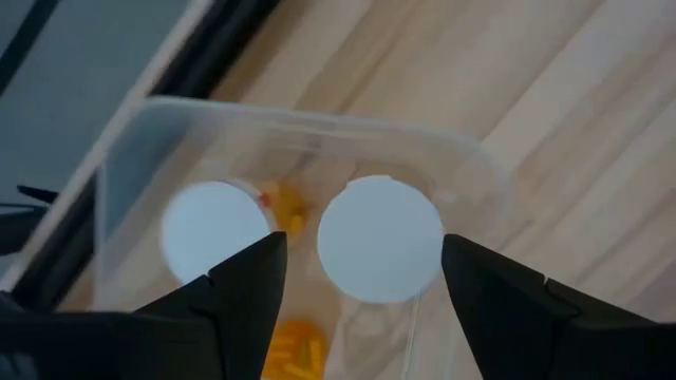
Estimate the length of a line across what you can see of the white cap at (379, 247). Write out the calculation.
True size ~ 4.3 cm
Edge pixels: (374, 301), (386, 177)
Size in pixels = sqrt((386 - 374)**2 + (301 - 177)**2) = 125 px
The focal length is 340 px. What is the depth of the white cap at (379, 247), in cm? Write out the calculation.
Depth = focal length * true size / size in pixels = 340 * 4.3 / 125 = 11.7 cm
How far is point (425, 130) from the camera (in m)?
0.18
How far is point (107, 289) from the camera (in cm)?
20.8
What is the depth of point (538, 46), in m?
0.17
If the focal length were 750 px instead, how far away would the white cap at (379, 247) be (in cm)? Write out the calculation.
Depth = focal length * true size / size in pixels = 750 * 4.3 / 125 = 25.8 cm
